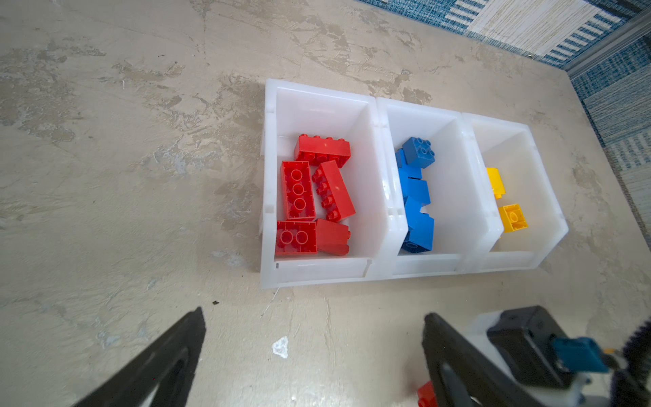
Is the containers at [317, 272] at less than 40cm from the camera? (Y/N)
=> Y
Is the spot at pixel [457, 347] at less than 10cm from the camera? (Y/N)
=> Y
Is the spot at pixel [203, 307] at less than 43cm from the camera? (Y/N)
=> Y
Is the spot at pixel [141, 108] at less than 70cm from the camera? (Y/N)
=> Y
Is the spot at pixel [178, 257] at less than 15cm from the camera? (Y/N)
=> N
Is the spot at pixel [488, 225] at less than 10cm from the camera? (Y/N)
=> N
